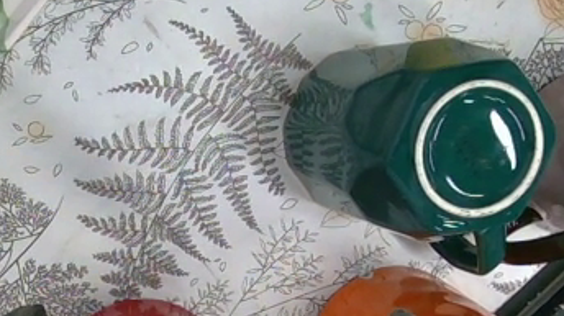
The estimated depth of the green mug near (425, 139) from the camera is 21.1 cm.
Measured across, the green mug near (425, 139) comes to 7.0 cm.
